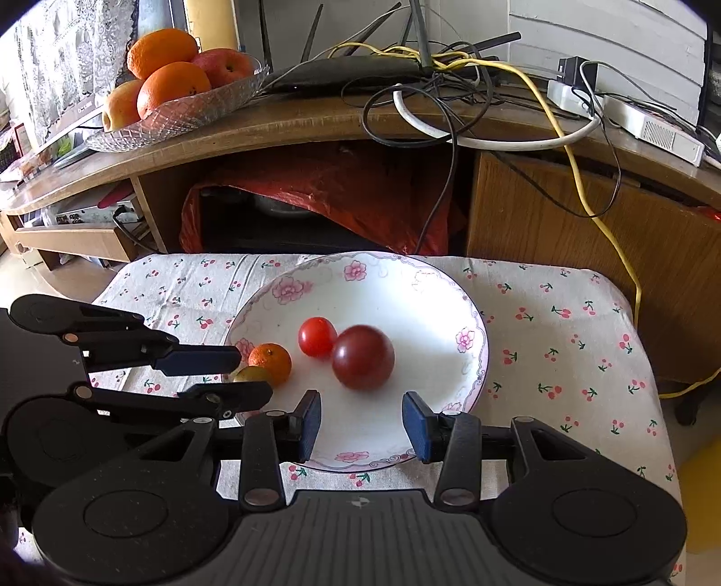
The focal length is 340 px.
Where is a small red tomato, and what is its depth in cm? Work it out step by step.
Position in the image: (317, 336)
Endpoints: (308, 356), (325, 318)
Size in pixels = √((325 - 308)² + (356 - 318)²) = 42 px
Physical size ≈ 2.9 cm
Distance from the camera = focal length · physical size / size in pixels = 340 · 2.9 / 42 = 23.5 cm
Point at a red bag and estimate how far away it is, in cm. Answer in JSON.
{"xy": [343, 189], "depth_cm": 34.4}
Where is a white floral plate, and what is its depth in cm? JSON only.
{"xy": [432, 297], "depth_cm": 24.5}
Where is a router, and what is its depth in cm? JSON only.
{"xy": [343, 71], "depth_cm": 30.6}
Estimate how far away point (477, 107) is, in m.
0.229
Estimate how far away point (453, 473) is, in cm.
6.5
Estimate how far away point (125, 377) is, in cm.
23.6
